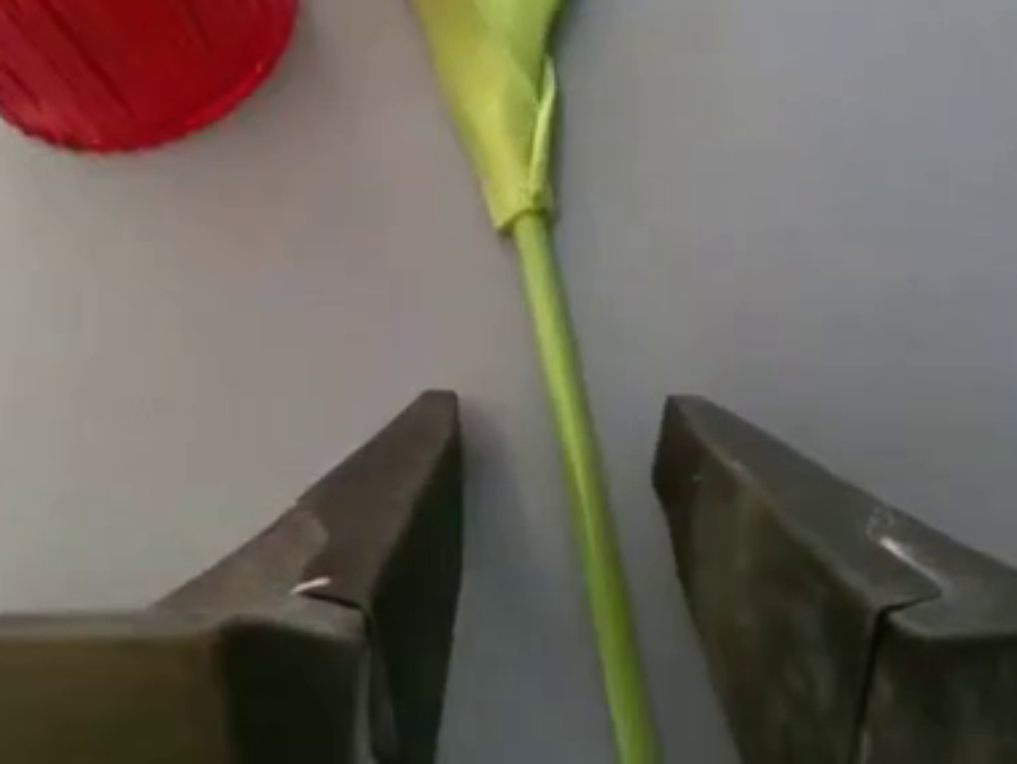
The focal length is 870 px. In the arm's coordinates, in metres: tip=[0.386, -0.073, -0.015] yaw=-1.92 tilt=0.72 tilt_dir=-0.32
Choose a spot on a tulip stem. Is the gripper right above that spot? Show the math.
Tulip stem: at (563, 429)
Spot straight below the gripper: (565, 439)
Error right in the picture: about -0.002 m
Error up in the picture: about -0.002 m
Picture right, in the arm's axes = (cos(yaw), sin(yaw)) = (cos(-1.92), sin(-1.92)) = (-0.342, -0.940)
Picture up, in the arm's axes = (-sin(yaw), cos(yaw)) = (0.940, -0.342)
Move = error right * picture right + error up * picture up = -0.002 * (-0.342, -0.940) + (-0.002) * (0.940, -0.342) = (-0.001, 0.003) m
New position = tip + move = (0.386, -0.073) + (-0.001, 0.003) = (0.385, -0.070) m
Length of the move = sqrt((-0.001)^2 + 0.003^2) = 0.003 m
Lined up (within 0.02 m)? 0.003 < 0.02, so yes
